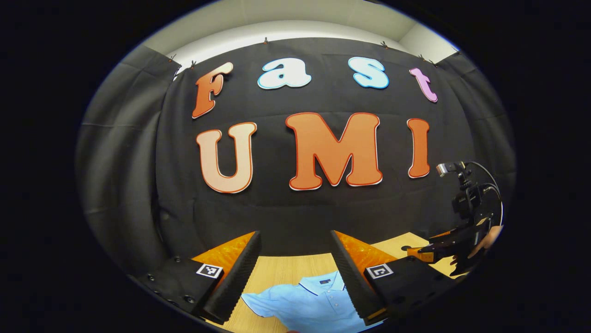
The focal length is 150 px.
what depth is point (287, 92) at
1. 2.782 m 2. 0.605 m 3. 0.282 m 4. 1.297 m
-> 2.
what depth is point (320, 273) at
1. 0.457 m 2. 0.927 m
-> 1.
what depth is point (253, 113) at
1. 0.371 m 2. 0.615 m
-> 2.
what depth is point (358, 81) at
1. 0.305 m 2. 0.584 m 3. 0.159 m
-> 2.
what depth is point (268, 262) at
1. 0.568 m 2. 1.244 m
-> 1.
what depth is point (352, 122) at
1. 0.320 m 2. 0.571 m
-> 2.
